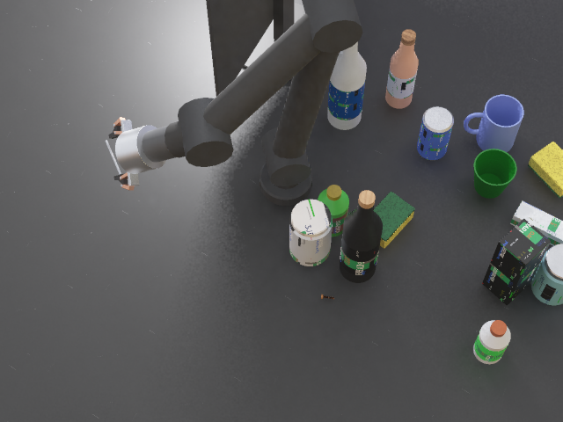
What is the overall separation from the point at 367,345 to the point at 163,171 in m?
0.590

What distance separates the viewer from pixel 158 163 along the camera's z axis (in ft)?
6.563

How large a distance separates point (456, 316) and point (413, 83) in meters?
0.528

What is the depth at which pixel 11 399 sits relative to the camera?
206.5 cm

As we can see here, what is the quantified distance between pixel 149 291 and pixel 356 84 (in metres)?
0.609

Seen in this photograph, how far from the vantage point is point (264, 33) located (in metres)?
2.468

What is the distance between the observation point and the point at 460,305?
2.154 m

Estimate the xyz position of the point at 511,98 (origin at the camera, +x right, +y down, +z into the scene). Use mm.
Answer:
(493, -242, 2256)

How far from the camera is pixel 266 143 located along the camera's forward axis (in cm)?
217.6

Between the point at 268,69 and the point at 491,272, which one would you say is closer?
the point at 268,69

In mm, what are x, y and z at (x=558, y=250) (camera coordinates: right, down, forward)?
(543, 77, 2067)

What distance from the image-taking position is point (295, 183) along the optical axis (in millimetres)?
2198

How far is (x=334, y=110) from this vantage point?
230.0 centimetres

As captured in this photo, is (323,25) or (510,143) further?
(510,143)

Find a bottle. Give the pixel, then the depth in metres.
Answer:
(336,207), 2.134 metres

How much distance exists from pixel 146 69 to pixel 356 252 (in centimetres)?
72.2

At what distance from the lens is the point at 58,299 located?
7.102ft
